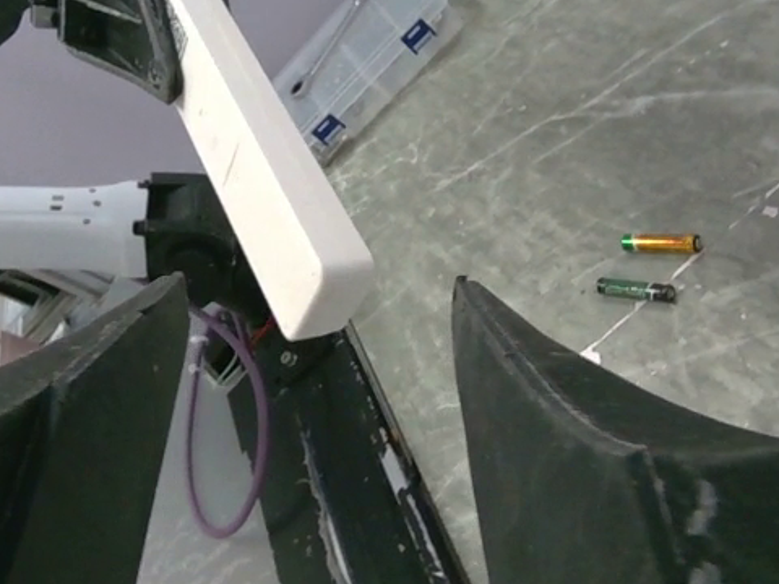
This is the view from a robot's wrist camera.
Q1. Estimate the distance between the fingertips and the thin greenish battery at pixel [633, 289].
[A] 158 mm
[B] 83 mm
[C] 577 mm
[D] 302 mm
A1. D

